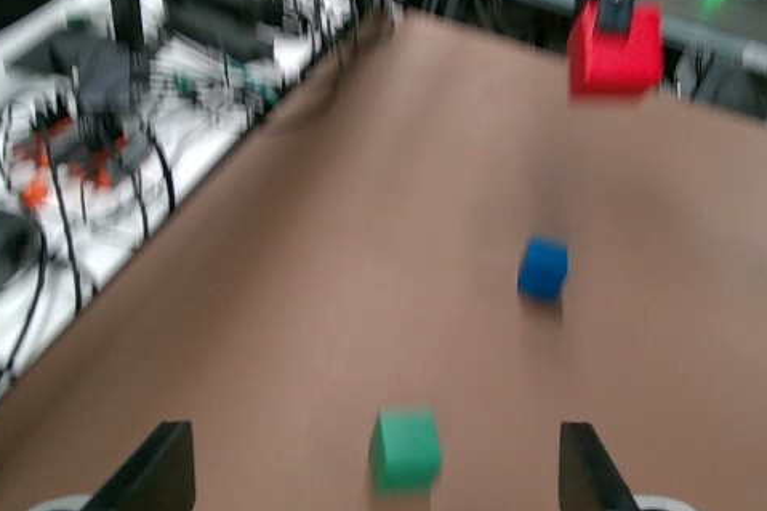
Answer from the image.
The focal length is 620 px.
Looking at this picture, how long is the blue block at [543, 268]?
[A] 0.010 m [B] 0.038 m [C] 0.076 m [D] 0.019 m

C

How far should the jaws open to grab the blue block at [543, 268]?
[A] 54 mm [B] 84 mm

A

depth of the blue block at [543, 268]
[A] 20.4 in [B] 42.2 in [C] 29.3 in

C

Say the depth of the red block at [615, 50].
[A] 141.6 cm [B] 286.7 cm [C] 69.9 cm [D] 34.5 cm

D

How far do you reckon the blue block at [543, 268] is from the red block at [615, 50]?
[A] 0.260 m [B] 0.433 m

B

